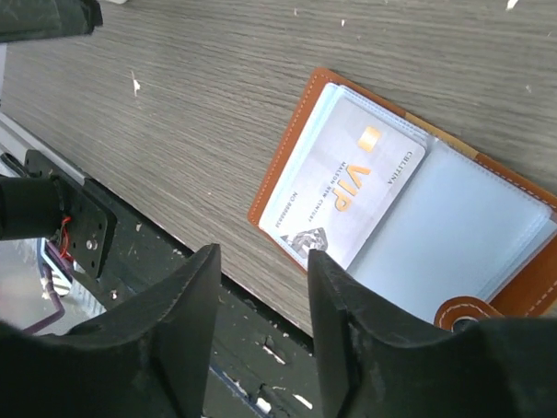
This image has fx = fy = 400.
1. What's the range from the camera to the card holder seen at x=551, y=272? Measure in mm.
Approximately 136 mm
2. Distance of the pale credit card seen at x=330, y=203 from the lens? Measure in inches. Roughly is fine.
Approximately 8 in
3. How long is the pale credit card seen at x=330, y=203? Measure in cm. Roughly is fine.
Approximately 9 cm
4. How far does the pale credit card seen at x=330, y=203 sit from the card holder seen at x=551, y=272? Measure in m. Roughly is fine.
Approximately 0.10 m
